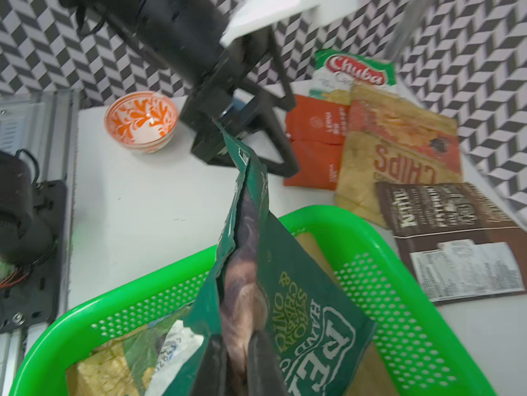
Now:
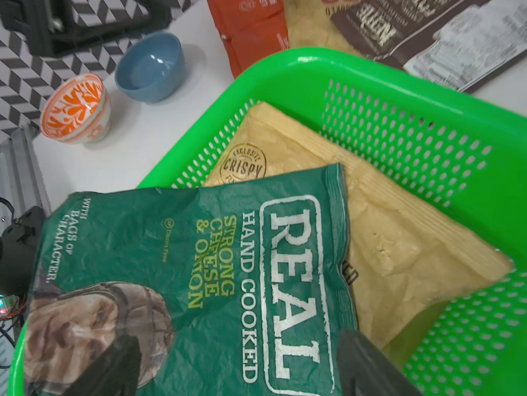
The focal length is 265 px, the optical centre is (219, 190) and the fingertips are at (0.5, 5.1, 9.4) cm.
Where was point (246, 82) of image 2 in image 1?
[306, 214]
